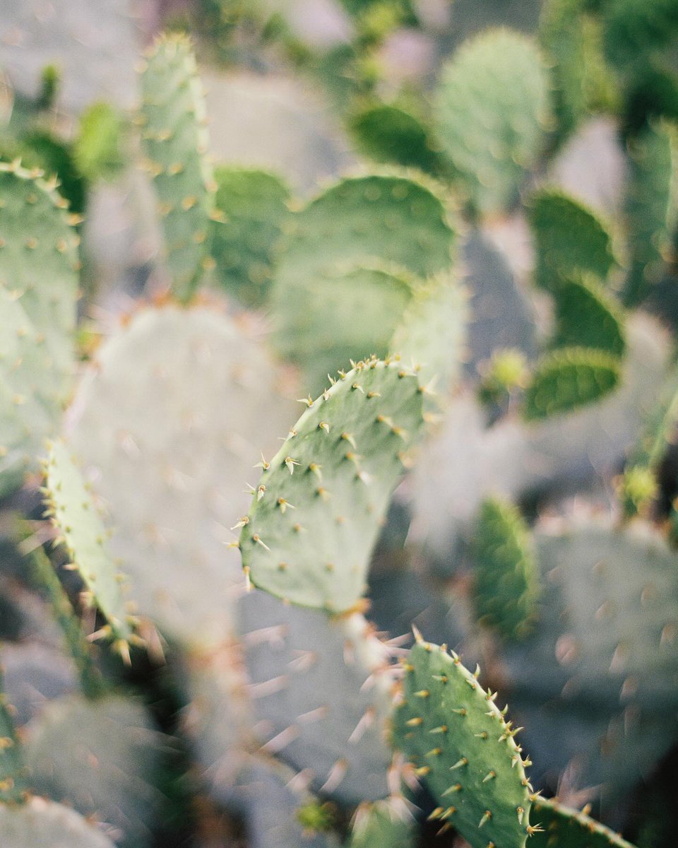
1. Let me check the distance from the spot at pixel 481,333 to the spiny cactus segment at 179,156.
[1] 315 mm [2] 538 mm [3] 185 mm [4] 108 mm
1
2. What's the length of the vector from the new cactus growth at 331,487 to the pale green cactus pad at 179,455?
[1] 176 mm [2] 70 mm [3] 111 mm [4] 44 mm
1
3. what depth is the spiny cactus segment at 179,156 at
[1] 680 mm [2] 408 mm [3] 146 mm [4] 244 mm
1
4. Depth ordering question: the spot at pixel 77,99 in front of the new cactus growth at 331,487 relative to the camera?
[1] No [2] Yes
1
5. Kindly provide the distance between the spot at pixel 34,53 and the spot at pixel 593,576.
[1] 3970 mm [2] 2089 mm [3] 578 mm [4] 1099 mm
3
